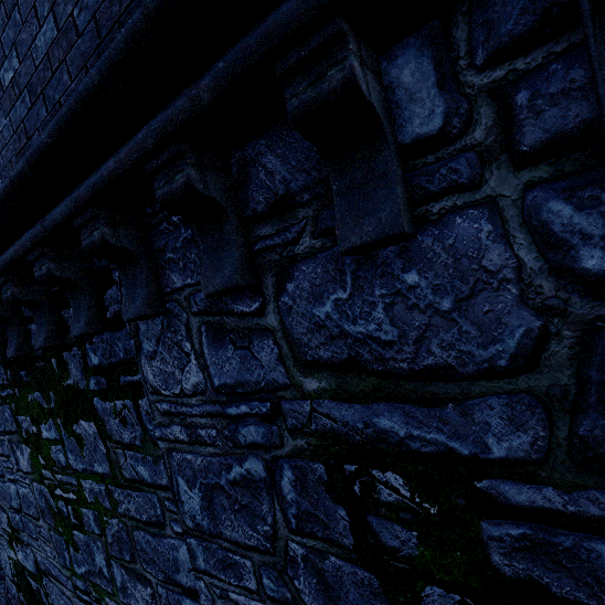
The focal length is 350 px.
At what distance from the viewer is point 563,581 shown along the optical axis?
5.05 feet

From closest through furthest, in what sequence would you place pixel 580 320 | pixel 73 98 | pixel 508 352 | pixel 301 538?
pixel 580 320, pixel 508 352, pixel 73 98, pixel 301 538

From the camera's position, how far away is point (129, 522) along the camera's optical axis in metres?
3.73

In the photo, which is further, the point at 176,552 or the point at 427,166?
the point at 176,552

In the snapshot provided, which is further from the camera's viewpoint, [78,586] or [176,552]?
[78,586]

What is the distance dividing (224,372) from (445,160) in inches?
74.6

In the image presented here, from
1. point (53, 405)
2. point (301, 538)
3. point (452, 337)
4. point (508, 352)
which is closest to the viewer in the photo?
point (508, 352)

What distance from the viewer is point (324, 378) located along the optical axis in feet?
6.81

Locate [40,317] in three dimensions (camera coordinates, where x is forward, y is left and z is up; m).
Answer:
(3.87, 2.95, -0.17)

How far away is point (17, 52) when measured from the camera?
2.49 m

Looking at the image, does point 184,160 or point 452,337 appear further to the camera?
point 184,160

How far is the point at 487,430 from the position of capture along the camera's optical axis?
163cm

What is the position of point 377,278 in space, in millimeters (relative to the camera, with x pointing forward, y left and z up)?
(1816, -376, 117)

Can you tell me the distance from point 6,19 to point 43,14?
57 centimetres

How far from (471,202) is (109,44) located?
2.03m

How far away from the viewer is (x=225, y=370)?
8.30 feet

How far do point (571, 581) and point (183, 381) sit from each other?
257cm

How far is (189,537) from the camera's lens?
10.2 ft

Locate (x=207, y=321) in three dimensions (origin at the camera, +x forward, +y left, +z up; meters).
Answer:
(2.56, 0.70, -0.15)

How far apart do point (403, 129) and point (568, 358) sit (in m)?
1.19

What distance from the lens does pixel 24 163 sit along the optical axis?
255 centimetres

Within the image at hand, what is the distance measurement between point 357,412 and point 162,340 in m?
1.76

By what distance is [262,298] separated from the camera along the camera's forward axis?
2.25m
